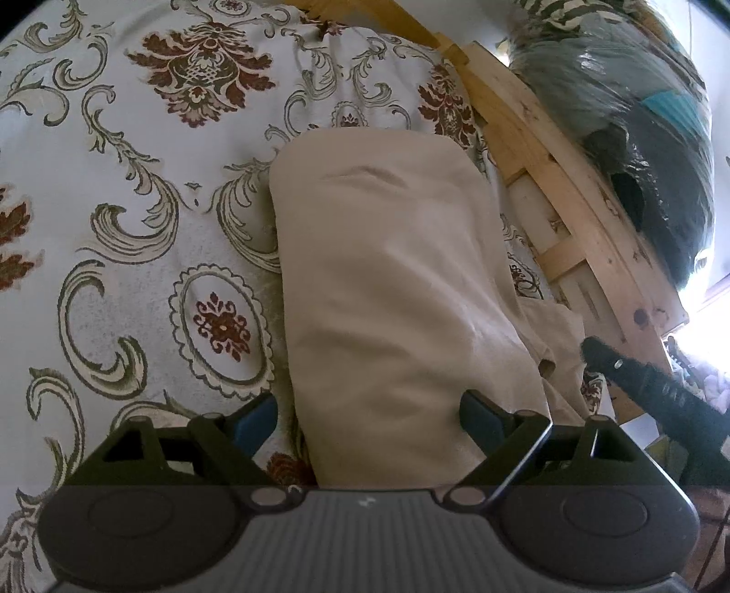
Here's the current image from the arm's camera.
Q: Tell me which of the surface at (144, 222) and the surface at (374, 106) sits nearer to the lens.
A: The surface at (144, 222), I think.
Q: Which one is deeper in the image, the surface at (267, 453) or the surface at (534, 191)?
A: Farther: the surface at (534, 191)
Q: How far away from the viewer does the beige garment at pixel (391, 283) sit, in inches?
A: Depth: 6.9 inches.
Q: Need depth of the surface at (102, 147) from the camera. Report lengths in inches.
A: Somewhere near 6.1 inches.
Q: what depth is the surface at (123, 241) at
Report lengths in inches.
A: 5.8 inches or so.
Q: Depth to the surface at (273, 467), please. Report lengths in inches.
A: About 6.0 inches.
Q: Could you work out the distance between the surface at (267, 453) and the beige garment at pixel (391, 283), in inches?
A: My estimate is 4.3 inches.
